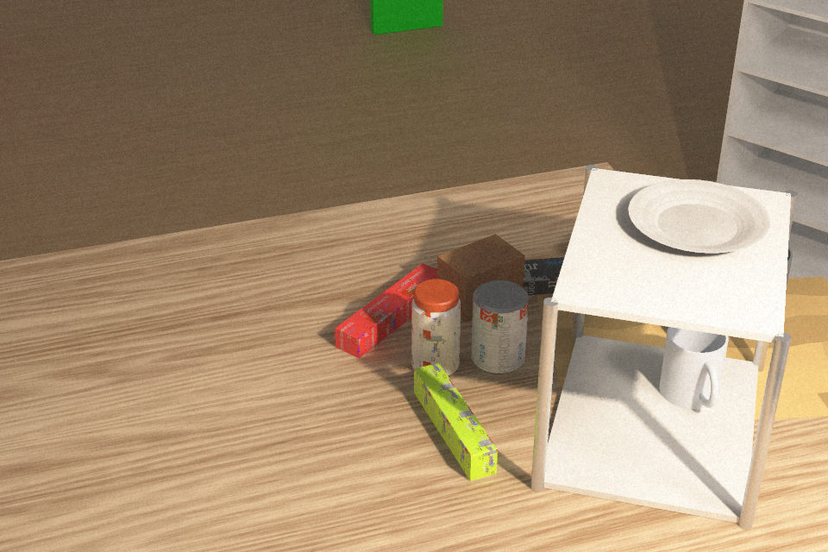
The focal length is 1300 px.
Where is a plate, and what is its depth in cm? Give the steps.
Pixel: (699, 216)
Edges: (628, 206), (769, 226)
Size in pixels = sqrt((769 - 628)**2 + (226 - 206)**2) = 142 px
True size ~ 16.6 cm
Distance = focal length * true size / size in pixels = 1300 * 16.6 / 142 = 152.0 cm
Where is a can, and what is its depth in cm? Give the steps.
Pixel: (499, 327)
Edges: (498, 374), (501, 280)
Size in pixels = sqrt((501 - 498)**2 + (374 - 280)**2) = 94 px
True size ~ 12.6 cm
Distance = focal length * true size / size in pixels = 1300 * 12.6 / 94 = 174.3 cm
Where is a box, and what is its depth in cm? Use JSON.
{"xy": [479, 268], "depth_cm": 184.4}
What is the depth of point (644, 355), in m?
1.789
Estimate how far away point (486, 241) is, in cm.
190.3
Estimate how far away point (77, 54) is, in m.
4.505
